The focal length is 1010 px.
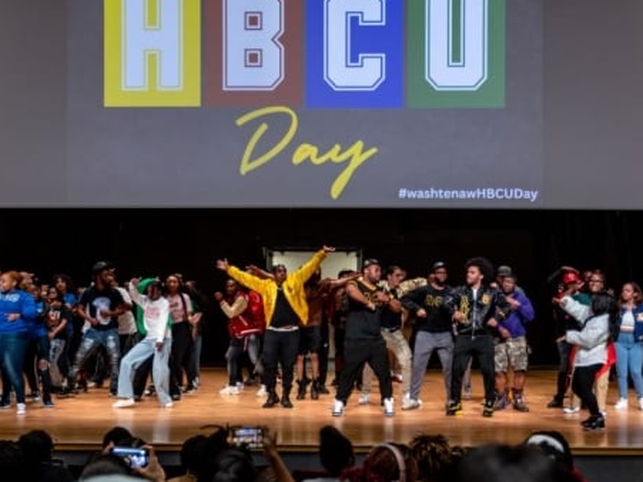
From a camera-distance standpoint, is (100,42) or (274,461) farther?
(100,42)

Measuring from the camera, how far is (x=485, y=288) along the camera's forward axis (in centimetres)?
861

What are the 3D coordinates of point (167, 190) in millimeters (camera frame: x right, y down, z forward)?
(-1170, -385, 7649)

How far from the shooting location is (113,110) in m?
7.64

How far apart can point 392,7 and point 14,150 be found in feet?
9.99

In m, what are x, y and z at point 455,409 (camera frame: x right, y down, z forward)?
(1.20, 1.51, 9.01)

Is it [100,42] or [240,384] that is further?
[240,384]

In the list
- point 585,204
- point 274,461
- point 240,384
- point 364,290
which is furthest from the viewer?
point 240,384

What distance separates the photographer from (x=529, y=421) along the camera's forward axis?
881 centimetres

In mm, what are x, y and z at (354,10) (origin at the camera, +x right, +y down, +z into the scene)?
(244, -1716, 7500)

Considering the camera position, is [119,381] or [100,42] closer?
[100,42]

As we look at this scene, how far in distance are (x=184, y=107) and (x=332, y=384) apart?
4.97m

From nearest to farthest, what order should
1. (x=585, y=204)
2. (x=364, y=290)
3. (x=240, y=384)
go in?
(x=585, y=204)
(x=364, y=290)
(x=240, y=384)

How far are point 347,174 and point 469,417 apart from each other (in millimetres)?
2757

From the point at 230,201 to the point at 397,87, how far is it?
1518 mm

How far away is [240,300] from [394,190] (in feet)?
12.1

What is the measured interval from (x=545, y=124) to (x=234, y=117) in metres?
2.33

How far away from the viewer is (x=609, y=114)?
753 centimetres

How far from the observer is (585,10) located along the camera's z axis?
7.53 meters

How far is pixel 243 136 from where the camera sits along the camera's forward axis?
7.62 m

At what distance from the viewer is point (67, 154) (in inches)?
301

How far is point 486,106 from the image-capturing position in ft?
24.7

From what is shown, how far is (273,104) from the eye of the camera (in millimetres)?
7575
